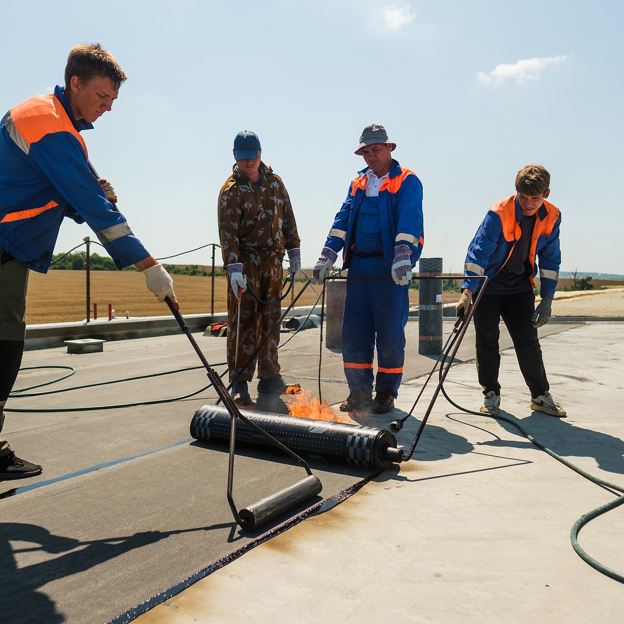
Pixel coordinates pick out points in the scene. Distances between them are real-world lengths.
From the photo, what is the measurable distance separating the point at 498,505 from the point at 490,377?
188 centimetres

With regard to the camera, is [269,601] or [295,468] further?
[295,468]

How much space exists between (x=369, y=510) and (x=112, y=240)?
5.13 ft

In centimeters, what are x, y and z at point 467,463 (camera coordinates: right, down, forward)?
(78, 77, 292)

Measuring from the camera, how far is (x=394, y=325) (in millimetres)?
4023

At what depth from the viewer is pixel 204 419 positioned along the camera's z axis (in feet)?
10.5

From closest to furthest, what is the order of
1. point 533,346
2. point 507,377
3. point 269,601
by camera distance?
point 269,601
point 533,346
point 507,377

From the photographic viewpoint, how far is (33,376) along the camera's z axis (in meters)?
5.36

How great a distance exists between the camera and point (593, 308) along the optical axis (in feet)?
52.8

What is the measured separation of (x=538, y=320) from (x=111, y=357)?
15.5 feet

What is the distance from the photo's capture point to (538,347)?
4.21m

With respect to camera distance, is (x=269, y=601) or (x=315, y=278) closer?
(x=269, y=601)

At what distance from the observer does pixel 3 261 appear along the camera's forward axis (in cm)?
259

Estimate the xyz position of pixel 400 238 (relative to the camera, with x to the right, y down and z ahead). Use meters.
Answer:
(0.58, -0.48, 3.79)

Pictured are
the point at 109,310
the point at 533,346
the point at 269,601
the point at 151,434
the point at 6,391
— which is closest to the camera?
the point at 269,601

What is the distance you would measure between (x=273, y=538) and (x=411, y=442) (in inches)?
56.4

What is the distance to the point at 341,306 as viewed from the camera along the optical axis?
318 inches

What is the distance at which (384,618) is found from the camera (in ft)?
5.08

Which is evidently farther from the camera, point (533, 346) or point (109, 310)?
point (109, 310)

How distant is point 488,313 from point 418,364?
232 cm

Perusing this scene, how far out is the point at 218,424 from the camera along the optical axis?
3.12 metres

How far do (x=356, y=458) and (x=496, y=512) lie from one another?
2.32 feet

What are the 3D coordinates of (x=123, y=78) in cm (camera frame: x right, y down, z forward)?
(-87, -108, 266)
